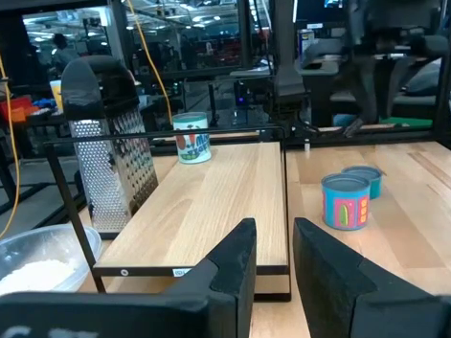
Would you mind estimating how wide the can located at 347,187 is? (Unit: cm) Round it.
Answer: approx. 6 cm
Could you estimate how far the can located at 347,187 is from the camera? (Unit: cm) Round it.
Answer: approx. 43 cm
